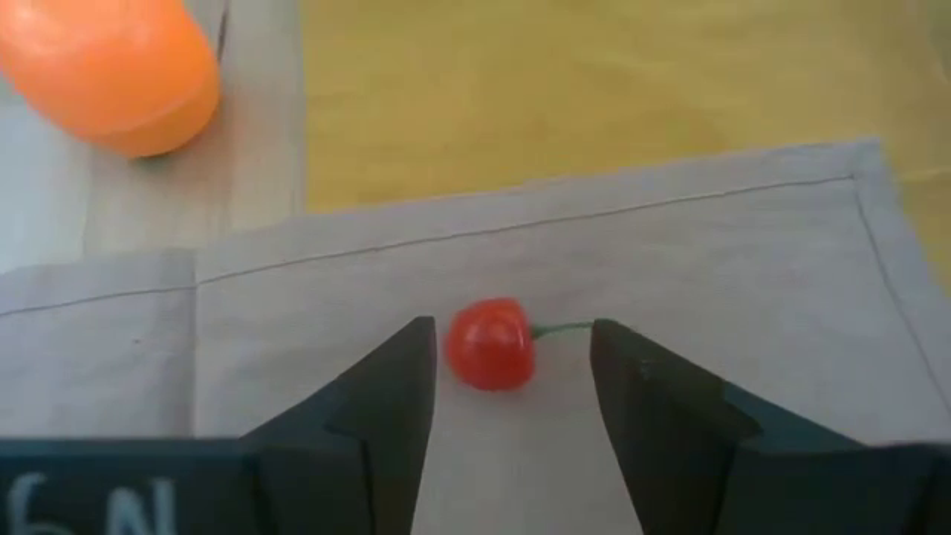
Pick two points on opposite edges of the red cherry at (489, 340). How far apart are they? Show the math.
Actual size ~ 2.4 cm
Edges: (489, 300), (489, 390)
Size in pixels = 390 - 300 = 90 px
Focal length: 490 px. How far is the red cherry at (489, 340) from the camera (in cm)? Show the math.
Distance from the camera = focal length * actual size / size in pixels = 490 * 2.4 / 90 = 13.1 cm
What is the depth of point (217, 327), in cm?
14.8
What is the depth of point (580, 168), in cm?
16.1
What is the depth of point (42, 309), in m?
0.148
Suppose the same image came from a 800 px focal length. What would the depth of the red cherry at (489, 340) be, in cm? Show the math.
Distance from the camera = focal length * actual size / size in pixels = 800 * 2.4 / 90 = 21.3 cm
